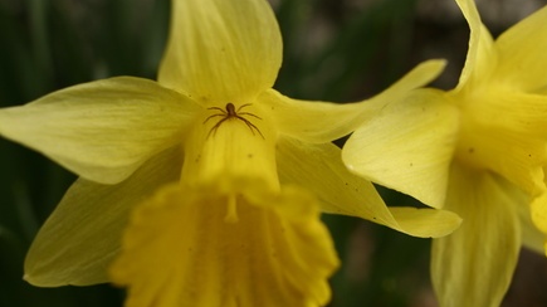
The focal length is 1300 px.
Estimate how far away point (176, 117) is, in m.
0.225
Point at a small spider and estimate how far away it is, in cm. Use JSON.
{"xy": [230, 116], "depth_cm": 22.7}
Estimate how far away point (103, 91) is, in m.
0.218
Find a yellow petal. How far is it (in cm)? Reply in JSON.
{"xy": [226, 267], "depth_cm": 22.3}
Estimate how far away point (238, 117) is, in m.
0.227
